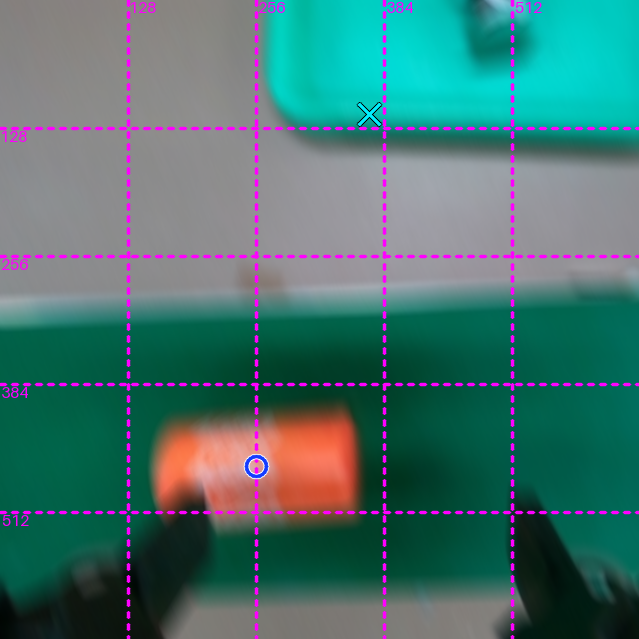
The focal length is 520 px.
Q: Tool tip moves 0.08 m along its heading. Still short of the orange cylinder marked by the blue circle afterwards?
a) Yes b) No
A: b) No
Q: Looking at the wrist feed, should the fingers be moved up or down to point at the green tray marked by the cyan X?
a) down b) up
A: b) up
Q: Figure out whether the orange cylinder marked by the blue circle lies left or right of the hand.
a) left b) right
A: a) left
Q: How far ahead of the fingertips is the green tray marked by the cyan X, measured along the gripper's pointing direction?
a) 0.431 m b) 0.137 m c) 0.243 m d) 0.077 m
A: b) 0.137 m
